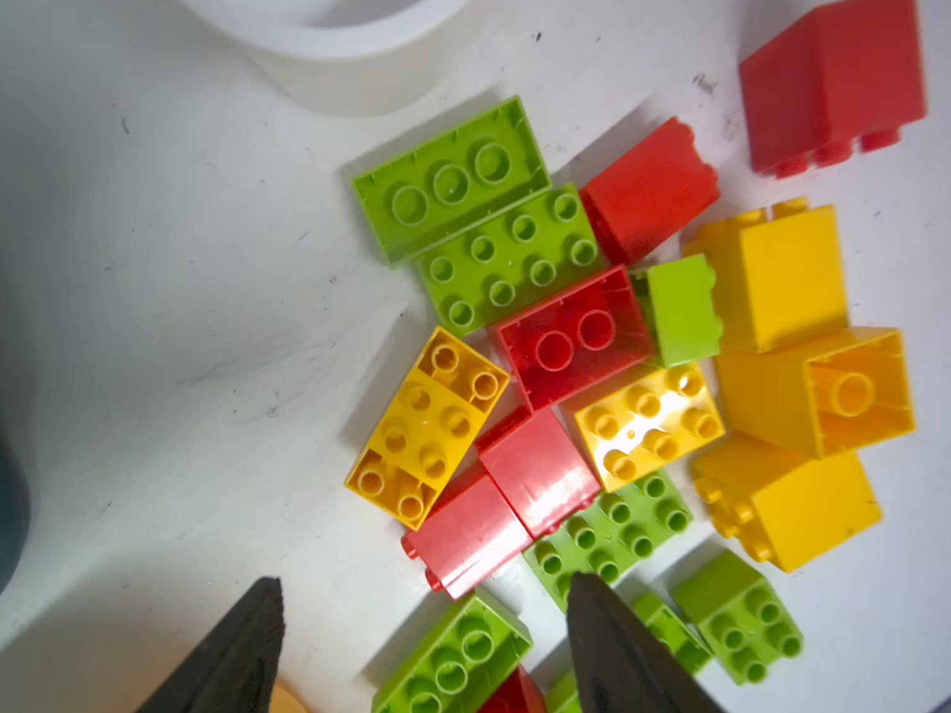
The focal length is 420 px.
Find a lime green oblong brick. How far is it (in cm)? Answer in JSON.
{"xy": [448, 666], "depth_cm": 17.4}
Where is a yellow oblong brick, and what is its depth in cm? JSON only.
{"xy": [426, 421], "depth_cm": 15.0}
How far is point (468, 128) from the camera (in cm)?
14.7
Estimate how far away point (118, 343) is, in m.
0.162
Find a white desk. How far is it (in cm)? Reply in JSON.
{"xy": [163, 315], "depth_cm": 16.1}
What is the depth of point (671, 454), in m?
0.151
